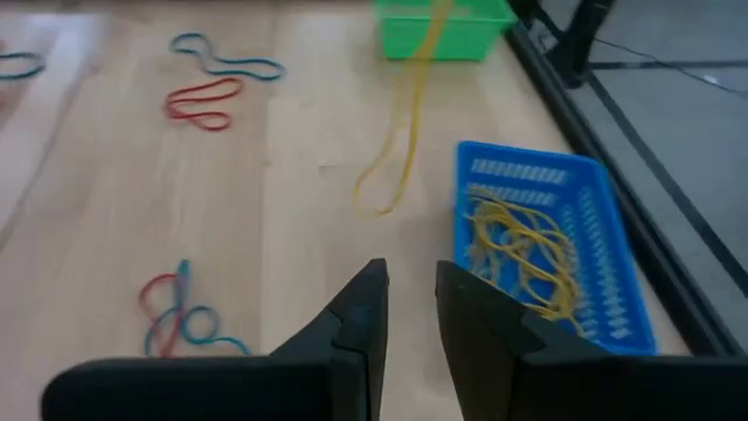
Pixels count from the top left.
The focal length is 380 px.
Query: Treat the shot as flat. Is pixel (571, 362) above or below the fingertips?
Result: Pixel (571, 362) appears below the fingertips in the shot.
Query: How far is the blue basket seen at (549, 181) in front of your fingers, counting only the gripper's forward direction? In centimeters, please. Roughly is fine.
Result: The forward offset of the blue basket seen at (549, 181) from the gripper's fingertips along the tool axis is 20 cm.
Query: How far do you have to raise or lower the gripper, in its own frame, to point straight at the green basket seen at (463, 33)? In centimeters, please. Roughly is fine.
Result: The TCP, moving up or down in the gripper frame to center on the green basket seen at (463, 33), needs to go 10 cm up.
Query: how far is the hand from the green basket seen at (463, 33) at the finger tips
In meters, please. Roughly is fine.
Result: Measured from the fingertips, the green basket seen at (463, 33) is 0.39 m away.
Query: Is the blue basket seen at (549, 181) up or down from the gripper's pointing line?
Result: For pointing at the blue basket seen at (549, 181), the required vertical shift in the tool frame is down.
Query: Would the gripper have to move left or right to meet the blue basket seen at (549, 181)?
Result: Aligning the TCP with the blue basket seen at (549, 181) requires a shift to the right.
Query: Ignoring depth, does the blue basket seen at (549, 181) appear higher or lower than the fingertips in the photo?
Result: In the photo, the blue basket seen at (549, 181) appears higher than the fingertips.
